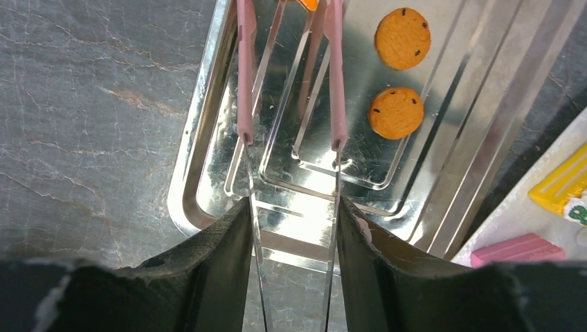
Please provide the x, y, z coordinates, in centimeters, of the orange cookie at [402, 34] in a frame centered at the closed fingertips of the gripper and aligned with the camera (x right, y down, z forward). [8.0, -11.8, 7.4]
